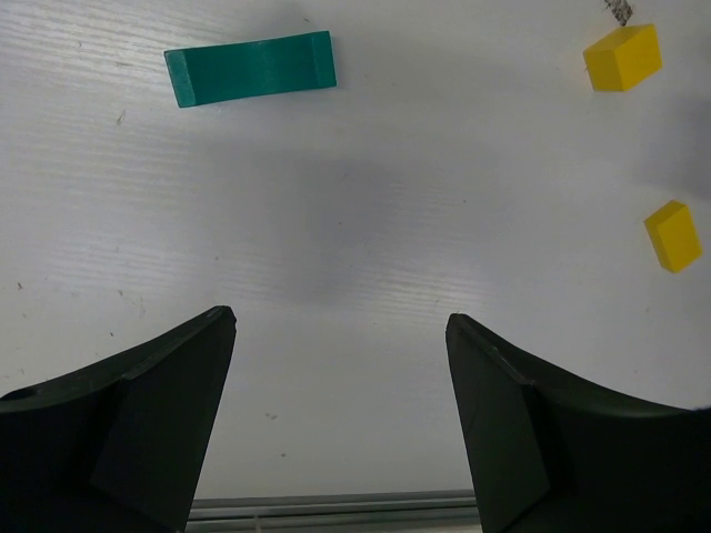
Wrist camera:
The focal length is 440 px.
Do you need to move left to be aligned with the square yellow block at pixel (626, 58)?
Nope.
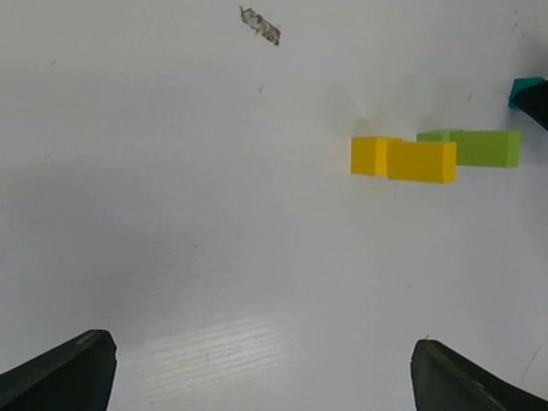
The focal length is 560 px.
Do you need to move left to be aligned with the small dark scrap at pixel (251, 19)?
Yep.
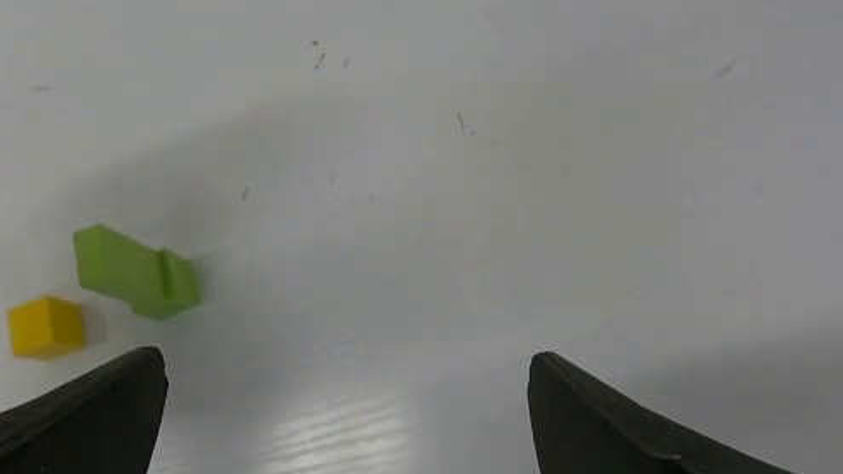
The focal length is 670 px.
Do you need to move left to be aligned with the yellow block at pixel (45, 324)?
Yep.
